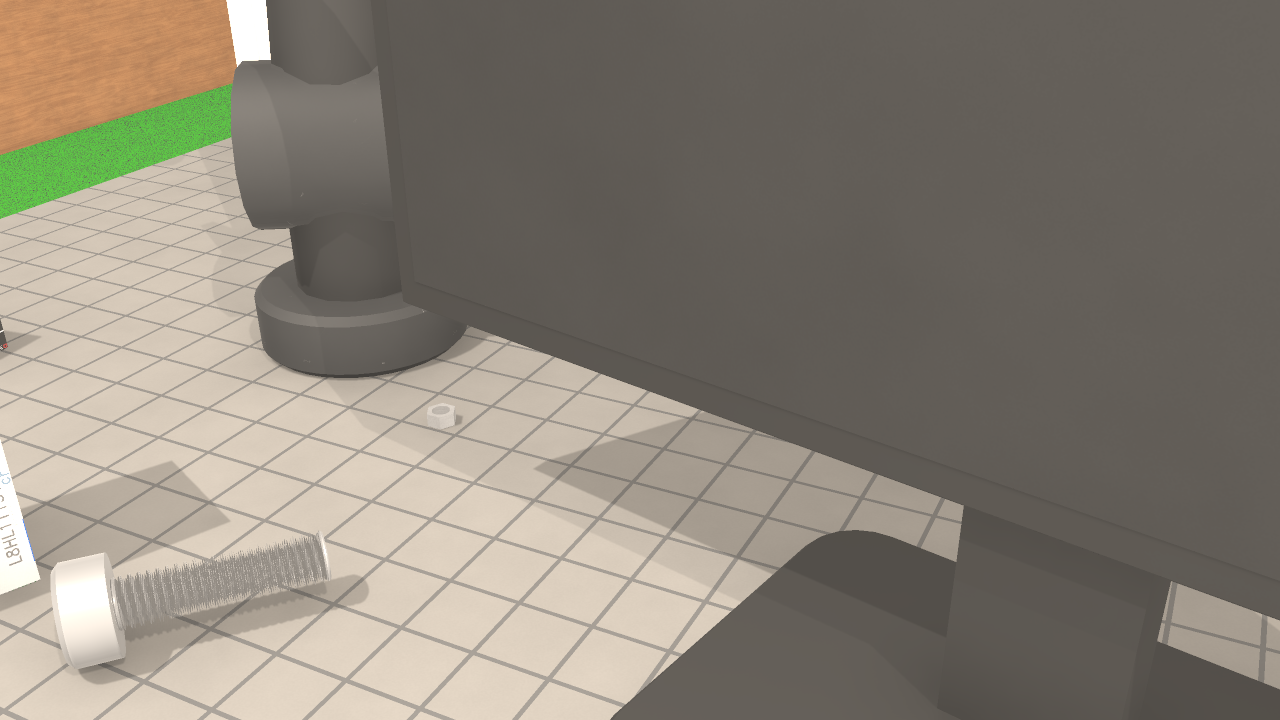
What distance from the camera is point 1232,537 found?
11.61 inches

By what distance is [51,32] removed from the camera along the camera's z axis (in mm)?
3860

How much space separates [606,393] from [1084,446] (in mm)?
324

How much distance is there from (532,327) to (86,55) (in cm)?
412.0

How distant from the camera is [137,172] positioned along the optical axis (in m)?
0.946

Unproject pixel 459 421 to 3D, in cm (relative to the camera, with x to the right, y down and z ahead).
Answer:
(-8.8, 3.0, 58.2)

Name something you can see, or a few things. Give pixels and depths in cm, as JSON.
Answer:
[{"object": "bolt", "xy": [119, 604], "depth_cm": 42.2}]

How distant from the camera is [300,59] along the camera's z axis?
0.586 metres

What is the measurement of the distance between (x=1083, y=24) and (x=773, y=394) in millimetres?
144

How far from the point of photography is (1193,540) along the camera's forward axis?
0.990 feet

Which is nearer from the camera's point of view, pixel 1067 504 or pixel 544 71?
pixel 1067 504

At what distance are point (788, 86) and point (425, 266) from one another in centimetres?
18.3

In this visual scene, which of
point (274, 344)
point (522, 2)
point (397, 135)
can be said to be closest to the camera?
point (522, 2)

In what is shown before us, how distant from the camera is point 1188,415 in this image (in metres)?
0.291

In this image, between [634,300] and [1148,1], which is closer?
[1148,1]

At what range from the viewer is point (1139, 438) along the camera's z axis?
30.1 centimetres

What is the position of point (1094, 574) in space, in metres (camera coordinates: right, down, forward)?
(0.127, 0.060, 0.335)

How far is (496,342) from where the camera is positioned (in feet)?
2.170
